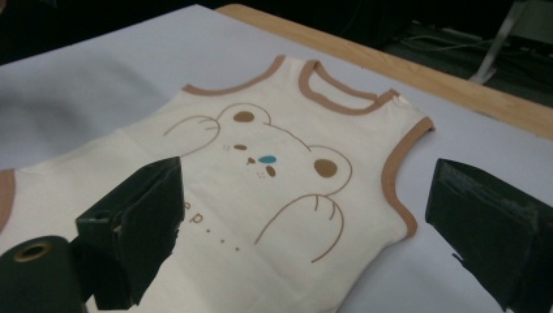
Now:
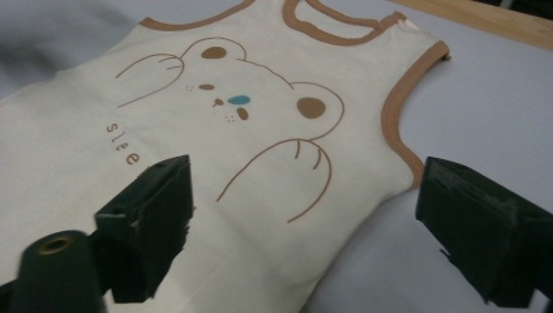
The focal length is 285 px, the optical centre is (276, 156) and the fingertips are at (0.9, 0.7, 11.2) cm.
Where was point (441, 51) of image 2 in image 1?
[427, 125]
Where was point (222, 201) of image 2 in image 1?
[259, 244]
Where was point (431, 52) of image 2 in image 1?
[419, 126]
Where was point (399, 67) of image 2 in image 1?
[395, 136]
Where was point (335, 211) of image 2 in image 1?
[348, 254]
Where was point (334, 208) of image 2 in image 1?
[347, 251]
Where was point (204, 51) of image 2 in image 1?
[235, 115]
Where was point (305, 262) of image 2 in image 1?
[327, 294]
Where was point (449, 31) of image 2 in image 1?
[434, 105]
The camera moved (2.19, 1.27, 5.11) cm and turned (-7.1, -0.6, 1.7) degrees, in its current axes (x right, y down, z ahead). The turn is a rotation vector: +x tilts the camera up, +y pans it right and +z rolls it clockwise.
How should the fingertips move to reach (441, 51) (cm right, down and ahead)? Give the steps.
In image 1: (427, 125)
Lens distortion: small
Without the rotation = (427, 125) rotated by (7.1, 0.6, -1.7) degrees = (433, 84)
Shift in y = 84 − 51 = 33 px
Pixels from centre = 84 − 156 = -72 px
Depth = (focal length × move down − pixels from centre × move ahead) ÷ shift = (285 × 1.27 − (-72) × 5.11) ÷ 33 = (361.95 − (-367.92)) ÷ 33 = 729.87 ÷ 33 = 22.1 cm
Right of the camera ≈ 13.0 cm
Down from the camera ≈ -8.2 cm
Offset = (right, down, depth) − fingertips = (13.0, -8.2, 22.1) − (0.9, 0.7, 11.2) = (12.1, -8.9, 10.9) cm
If I closed now, would that point be between the fingertips? no
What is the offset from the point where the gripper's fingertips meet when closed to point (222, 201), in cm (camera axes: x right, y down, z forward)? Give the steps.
In image 1: (259, 244)
Lens distortion: small
Without the rotation = (259, 244) rotated by (7.1, 0.6, -1.7) degrees = (264, 207)
Shift in x = 264 − 222 = 42 px
Pixels from centre = 264 − 276 = -12 px
Depth = (focal length × move right − pixels from centre × move ahead) ÷ shift = (285 × 2.19 − (-12) × 5.11) ÷ 42 = (624.15 − (-61.32)) ÷ 42 = 685.47 ÷ 42 = 16.3 cm
Right of the camera = (x − centre x) × depth ÷ focal length = (222 − 276) × 16.3 ÷ 285 = -3.1 cm
Down from the camera = (y − centre y) × depth ÷ focal length = (201 − 156) × 16.3 ÷ 285 = 2.6 cm
Offset = (right, down, depth) − fingertips = (-3.1, 2.6, 16.3) − (0.9, 0.7, 11.2) = (-4.0, 1.9, 5.1) cm
If I closed now, would that point be between the fingertips? no
